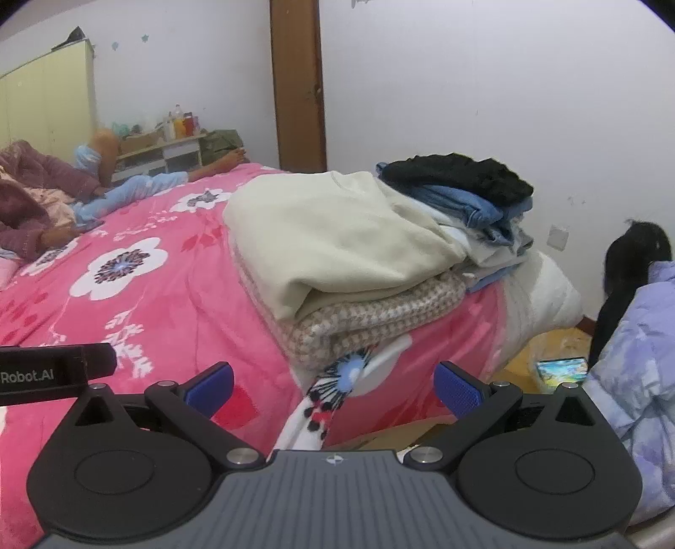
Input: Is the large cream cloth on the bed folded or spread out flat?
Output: The cream cloth is folded.
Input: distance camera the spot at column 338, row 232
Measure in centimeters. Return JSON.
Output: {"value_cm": 31.8}
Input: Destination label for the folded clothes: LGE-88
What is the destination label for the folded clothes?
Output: The destination label for the folded clothes is LGE-88.
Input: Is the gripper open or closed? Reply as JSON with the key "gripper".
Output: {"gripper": "open"}
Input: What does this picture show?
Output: A gripper is in front of a bed with a pink flowered sheet and a pile of fabric on it, with a person lying on the bed and a dark-haired person in a pale purple jacket at the right.
